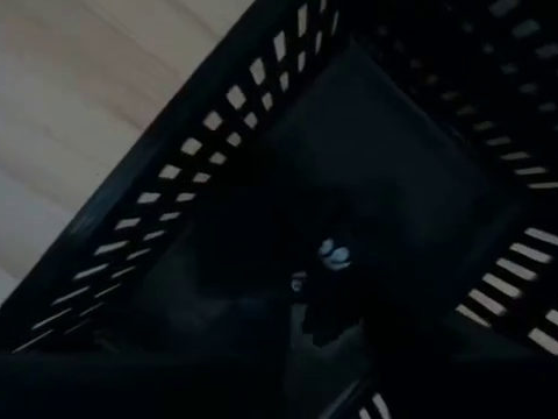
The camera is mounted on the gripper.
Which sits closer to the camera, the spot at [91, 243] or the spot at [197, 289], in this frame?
the spot at [91, 243]
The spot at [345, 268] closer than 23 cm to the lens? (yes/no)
yes
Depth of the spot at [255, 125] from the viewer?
~11 cm
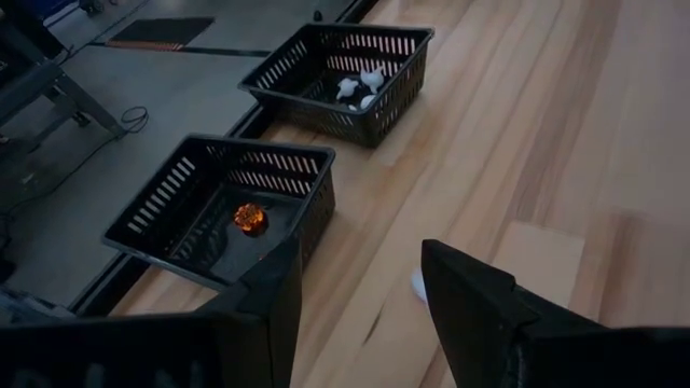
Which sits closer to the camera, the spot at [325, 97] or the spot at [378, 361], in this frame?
the spot at [378, 361]
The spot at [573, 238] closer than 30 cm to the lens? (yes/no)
yes
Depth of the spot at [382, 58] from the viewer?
~33 cm
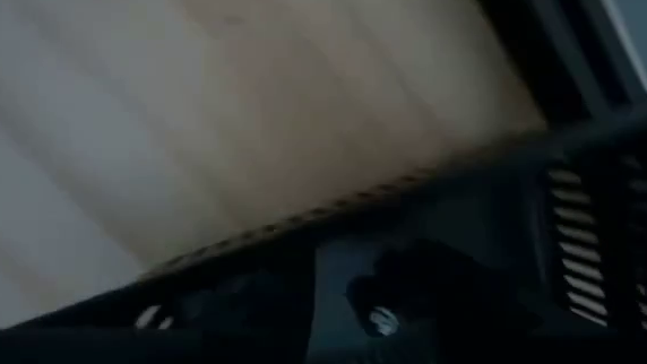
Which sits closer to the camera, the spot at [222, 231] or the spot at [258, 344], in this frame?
the spot at [258, 344]
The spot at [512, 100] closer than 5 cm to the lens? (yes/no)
no
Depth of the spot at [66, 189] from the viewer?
~11 cm
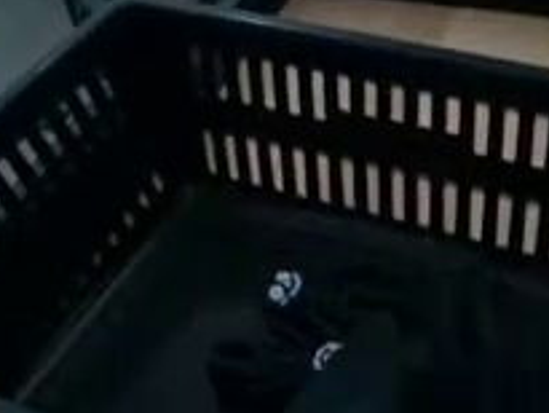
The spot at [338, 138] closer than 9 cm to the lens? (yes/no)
no
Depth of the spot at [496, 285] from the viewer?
~19 cm
